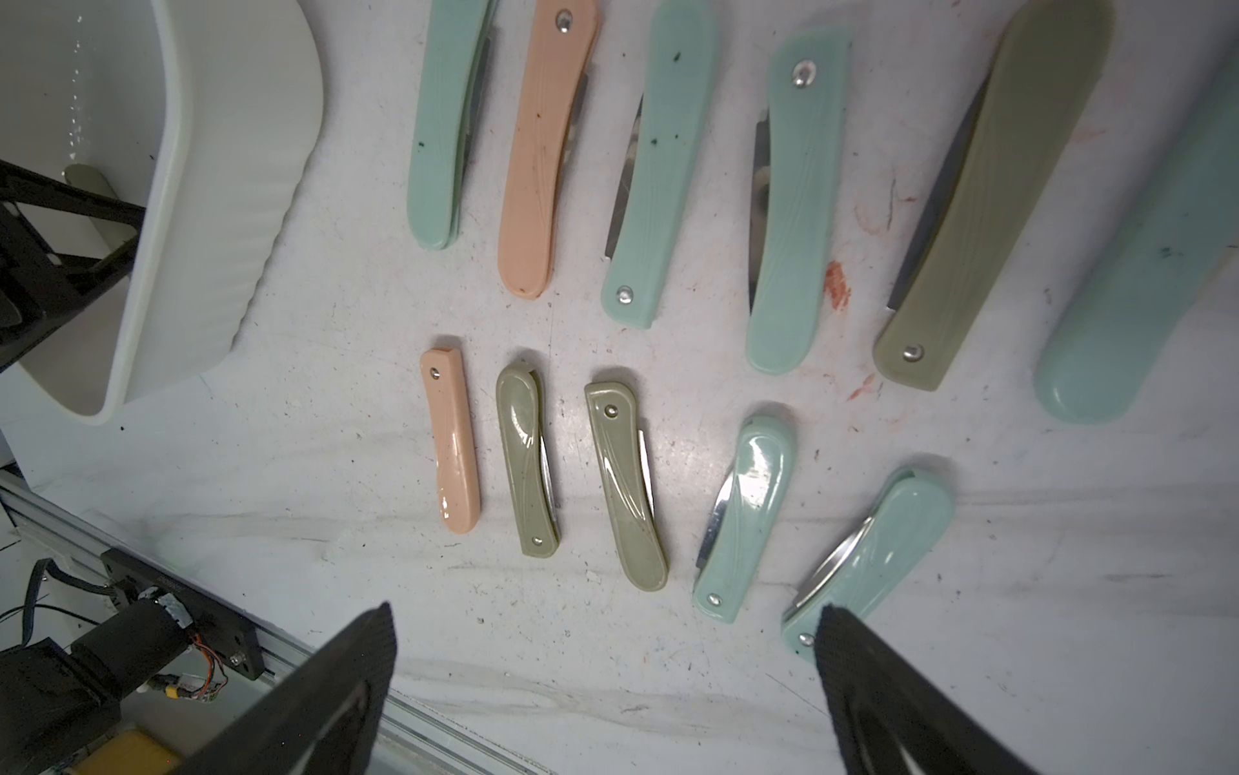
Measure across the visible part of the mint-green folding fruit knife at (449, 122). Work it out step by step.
Real size: about 2.4 cm
Edges: (415, 118), (475, 126)
Size in pixels = sqrt((475 - 415)^2 + (126 - 118)^2) = 61 px
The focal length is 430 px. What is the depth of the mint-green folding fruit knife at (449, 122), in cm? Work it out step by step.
Depth = focal length * real size / size in pixels = 430 * 2.4 / 61 = 16.9 cm
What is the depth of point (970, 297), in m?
0.129
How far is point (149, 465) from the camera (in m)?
0.359
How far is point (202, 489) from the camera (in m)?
0.342
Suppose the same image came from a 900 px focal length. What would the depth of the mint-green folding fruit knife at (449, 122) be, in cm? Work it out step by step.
Depth = focal length * real size / size in pixels = 900 * 2.4 / 61 = 35.4 cm
